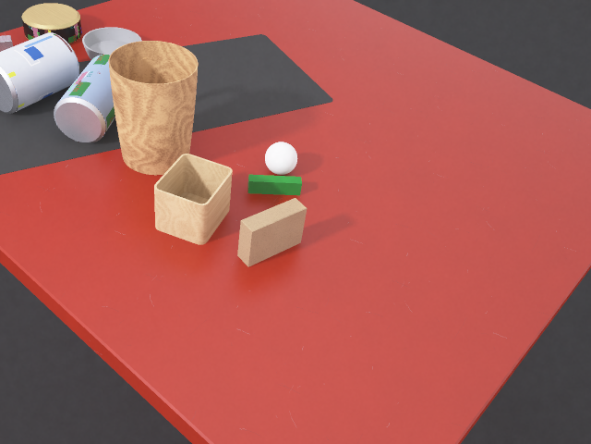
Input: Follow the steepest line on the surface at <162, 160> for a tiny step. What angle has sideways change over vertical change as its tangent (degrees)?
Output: About 5 degrees
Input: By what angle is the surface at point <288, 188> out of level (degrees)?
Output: About 89 degrees
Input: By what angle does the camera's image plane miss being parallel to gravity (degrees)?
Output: About 42 degrees
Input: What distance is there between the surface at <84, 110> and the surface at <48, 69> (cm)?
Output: About 11 centimetres
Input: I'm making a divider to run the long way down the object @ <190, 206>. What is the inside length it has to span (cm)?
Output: About 7 centimetres
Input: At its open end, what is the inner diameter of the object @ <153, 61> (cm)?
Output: About 10 centimetres
